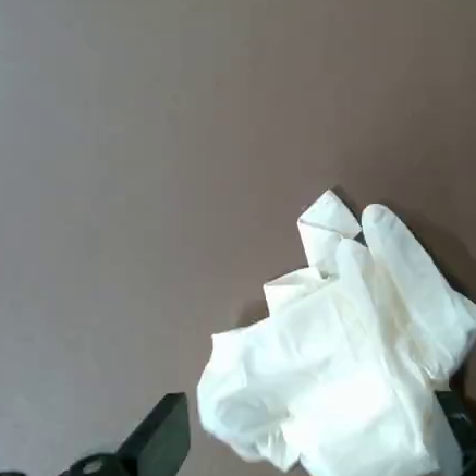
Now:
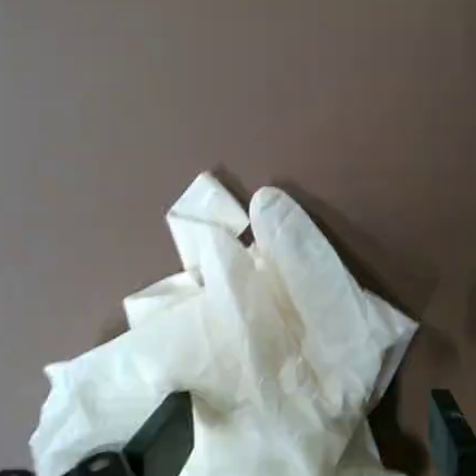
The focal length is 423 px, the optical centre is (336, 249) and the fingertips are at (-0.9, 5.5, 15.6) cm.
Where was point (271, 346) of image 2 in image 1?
[390, 326]
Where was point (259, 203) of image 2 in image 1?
[371, 216]
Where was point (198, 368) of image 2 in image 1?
[334, 341]
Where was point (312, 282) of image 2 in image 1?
[414, 279]
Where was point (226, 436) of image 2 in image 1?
[354, 392]
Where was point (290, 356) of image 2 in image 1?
[403, 333]
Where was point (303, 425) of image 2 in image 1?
[413, 384]
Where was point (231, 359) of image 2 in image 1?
[356, 335]
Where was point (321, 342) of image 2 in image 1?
[422, 324]
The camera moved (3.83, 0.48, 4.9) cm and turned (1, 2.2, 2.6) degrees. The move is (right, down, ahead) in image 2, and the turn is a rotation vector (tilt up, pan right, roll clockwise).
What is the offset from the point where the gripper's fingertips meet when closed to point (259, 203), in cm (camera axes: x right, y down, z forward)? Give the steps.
Match in image 1: (371, 216)
Lens distortion: small
With the camera's turn undone = (371, 216) rotated by (-1, -2.2, -2.6) degrees = (353, 222)
Shift in x = 353 − 259 = 94 px
Pixels from centre = 353 − 336 = 17 px
Depth = (focal length × move right − pixels from centre × move ahead) / shift = (423 × 3.83 − 17 × 4.9) / 94 = (1620.09 − 83.3) / 94 = 1536.79 / 94 = 16.3 cm
Right of the camera = (x − centre x) × depth / focal length = (259 − 336) × 16.3 / 423 = -3.0 cm
Down from the camera = (y − centre y) × depth / focal length = (203 − 249) × 16.3 / 423 = -1.8 cm
From the fingertips = (right, down, depth) − fingertips = (-3.0, -1.8, 16.3) − (-0.9, 5.5, 15.6) = (-2.1, -7.3, 0.7) cm
Is that point where the fingertips would close? no
